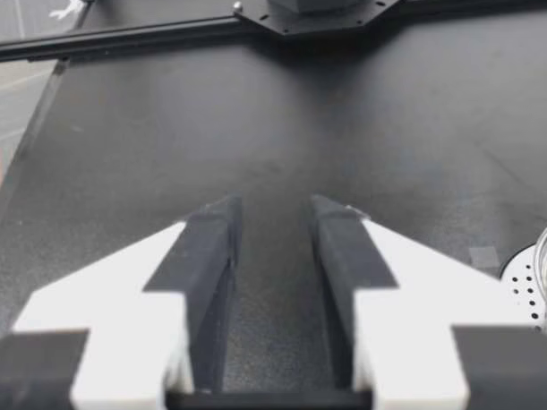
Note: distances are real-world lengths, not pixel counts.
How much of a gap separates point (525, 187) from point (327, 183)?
15.9 cm

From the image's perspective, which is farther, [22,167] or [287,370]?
[22,167]

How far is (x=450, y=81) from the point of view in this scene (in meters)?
0.558

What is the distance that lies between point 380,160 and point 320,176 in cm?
5.5

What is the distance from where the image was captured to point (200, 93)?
23.74 inches

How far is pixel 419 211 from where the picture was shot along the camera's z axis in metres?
0.459

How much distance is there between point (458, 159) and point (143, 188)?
0.279 metres

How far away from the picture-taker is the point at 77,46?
694 millimetres

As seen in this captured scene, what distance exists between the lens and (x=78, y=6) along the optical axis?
782mm

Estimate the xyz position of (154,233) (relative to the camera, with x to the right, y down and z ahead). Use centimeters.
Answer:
(-10.1, 2.4, 48.2)

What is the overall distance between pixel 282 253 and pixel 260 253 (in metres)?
0.017

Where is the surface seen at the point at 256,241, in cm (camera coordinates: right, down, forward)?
(-1.4, 2.9, 46.2)

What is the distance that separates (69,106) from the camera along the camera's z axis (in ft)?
2.036

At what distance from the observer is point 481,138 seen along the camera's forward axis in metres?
0.503

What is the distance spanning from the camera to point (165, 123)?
1.894 ft

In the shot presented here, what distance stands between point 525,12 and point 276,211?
1.215 feet

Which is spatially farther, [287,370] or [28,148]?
[28,148]

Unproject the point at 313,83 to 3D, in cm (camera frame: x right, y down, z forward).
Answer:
(4.1, -12.4, 58.7)

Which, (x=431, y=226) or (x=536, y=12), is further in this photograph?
(x=536, y=12)

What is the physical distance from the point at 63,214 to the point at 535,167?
1.343 ft

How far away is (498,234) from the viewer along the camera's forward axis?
434 mm
